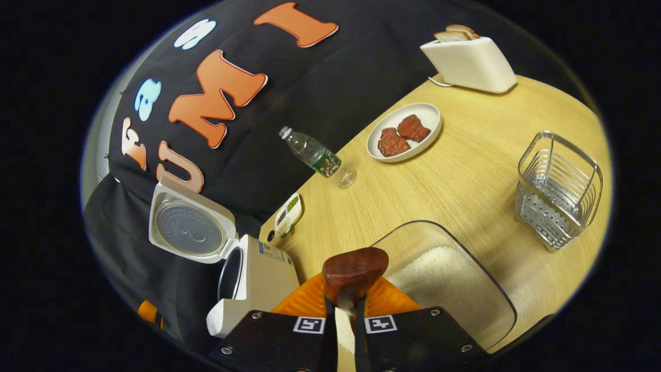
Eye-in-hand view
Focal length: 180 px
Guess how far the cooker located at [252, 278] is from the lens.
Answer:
Roughly 0.244 m
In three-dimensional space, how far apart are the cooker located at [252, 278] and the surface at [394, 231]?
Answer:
Roughly 0.258 m
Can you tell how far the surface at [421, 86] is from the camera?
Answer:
Roughly 0.463 m
